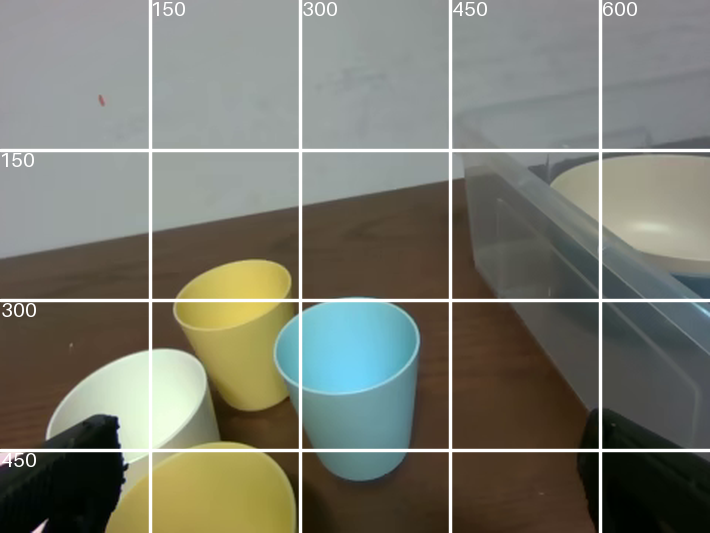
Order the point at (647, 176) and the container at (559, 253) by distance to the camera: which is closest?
The container at (559, 253), it seems.
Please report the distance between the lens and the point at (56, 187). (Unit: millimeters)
542 mm from the camera.
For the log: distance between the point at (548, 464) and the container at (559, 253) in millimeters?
Around 117 mm, point to point.
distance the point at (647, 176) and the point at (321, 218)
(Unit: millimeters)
Around 325 mm, point to point.
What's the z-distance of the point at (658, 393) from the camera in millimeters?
213 mm from the camera.
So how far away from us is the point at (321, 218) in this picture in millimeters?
It's about 565 mm away.
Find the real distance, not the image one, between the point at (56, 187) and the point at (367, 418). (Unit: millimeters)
495 mm
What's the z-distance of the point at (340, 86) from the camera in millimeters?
Depth: 530 mm.
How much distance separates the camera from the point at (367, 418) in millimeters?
The point at (367, 418) sits about 237 mm away.
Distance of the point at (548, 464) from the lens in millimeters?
Maybe 268 mm.
